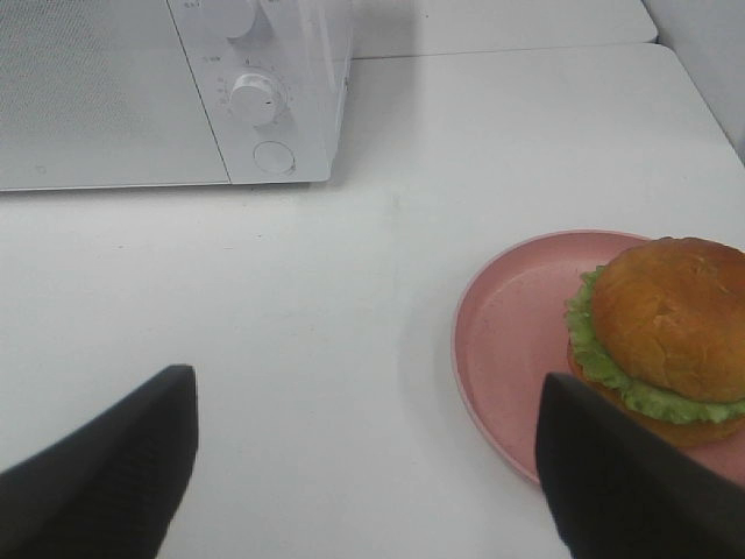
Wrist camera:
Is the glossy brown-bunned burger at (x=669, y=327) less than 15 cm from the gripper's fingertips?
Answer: no
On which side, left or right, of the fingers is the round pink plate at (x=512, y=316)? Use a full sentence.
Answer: Relative to the gripper, the round pink plate at (x=512, y=316) is on the right.
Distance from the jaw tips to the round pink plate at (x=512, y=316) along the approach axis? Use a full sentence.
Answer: The fingertips would come level with the round pink plate at (x=512, y=316) after a forward move of 10.8 in.
